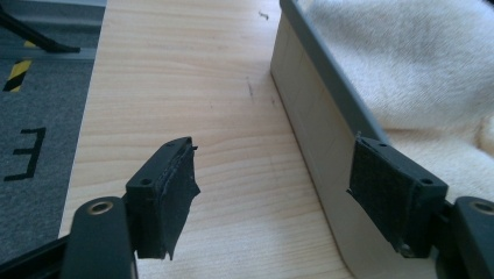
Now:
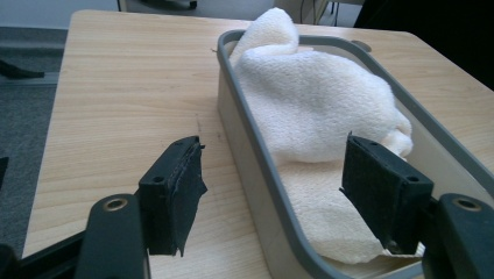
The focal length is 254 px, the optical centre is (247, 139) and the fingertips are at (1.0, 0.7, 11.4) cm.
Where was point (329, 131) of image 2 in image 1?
[441, 85]
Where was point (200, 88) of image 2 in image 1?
[251, 51]
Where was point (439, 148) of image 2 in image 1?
out of view
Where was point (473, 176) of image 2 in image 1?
out of view
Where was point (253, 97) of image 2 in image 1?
[330, 47]
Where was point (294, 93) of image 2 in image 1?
[389, 40]
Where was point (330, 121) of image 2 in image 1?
[443, 72]
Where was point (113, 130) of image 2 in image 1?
[158, 87]
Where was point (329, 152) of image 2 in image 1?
[433, 115]
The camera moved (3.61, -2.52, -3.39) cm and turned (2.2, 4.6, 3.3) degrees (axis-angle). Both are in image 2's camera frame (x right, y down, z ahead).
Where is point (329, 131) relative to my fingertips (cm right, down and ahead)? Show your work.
In image 1: (441, 85)
Lens distortion: small
With the camera's turn undone = (441, 85) rotated by (-2.2, -4.6, -3.3) degrees = (406, 88)
Shift in x = 406 - 329 = 77 px
Pixels from centre = 406 - 247 = 159 px
Depth = (focal length * move right - pixels from centre * move ahead) / shift = (254 * 3.61 - 159 * (-3.39)) / 77 = (916.94 - (-539.01)) / 77 = 1455.95 / 77 = 18.9 cm
Right of the camera = (x - centre x) * depth / focal length = (329 - 247) * 18.9 / 254 = 6.1 cm
Down from the camera = (y - centre y) * depth / focal length = (131 - 139) * 18.9 / 254 = -0.6 cm
From the fingertips = (right, down, depth) - fingertips = (6.1, -0.6, 18.9) - (1.0, 0.7, 11.4) = (5.1, -1.3, 7.5) cm
Is that point where the fingertips would close? no
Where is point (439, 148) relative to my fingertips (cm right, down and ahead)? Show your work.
In image 1: out of view, so can't triangulate
Depth by eye: about 24.0 cm
Right of the camera: about 18.4 cm
Down from the camera: about 0.8 cm
From the fingertips = (right, down, depth) - fingertips = (18.4, 0.8, 24.0) - (1.0, 0.7, 11.4) = (17.4, 0.1, 12.6) cm
Is that point where the fingertips would close? no
